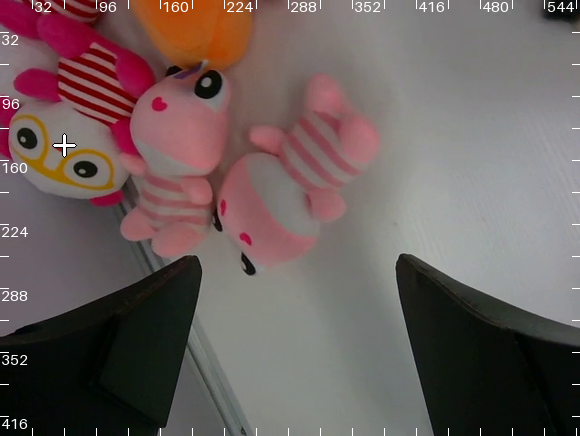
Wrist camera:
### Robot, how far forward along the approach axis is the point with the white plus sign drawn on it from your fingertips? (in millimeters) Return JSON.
{"result_mm": 202}

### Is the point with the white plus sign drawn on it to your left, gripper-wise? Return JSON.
{"result": true}

